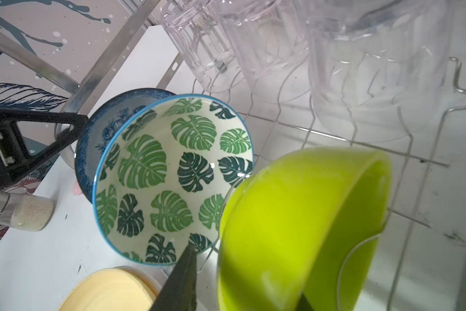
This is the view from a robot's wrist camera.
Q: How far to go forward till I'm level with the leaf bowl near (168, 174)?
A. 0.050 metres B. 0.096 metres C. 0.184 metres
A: B
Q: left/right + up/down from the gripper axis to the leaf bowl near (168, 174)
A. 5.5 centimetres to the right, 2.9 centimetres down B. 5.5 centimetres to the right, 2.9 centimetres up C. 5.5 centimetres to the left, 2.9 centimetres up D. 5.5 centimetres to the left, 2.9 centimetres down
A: D
